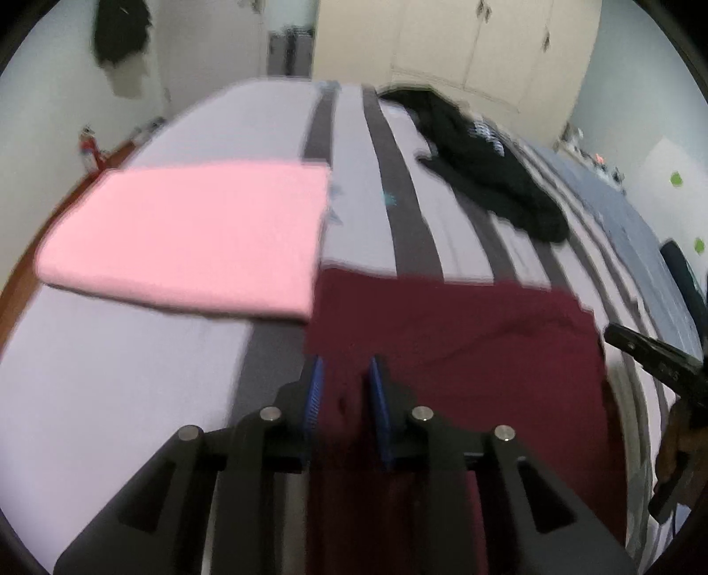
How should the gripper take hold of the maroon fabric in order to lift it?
Pinch an edge gently.
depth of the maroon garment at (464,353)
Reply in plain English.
Its depth is about 15.8 cm.
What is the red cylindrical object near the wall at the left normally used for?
It appears to be a fire extinguisher, which is normally used for putting out small fires.
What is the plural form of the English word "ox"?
Oxen.
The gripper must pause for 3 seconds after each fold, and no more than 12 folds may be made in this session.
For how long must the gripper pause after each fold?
The gripper must pause for 3 seconds after each fold.
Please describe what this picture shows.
A gripper is positioned over a striped surface on which pink, maroon and black fabric items are lying, with pale cupboards and a door in the background.
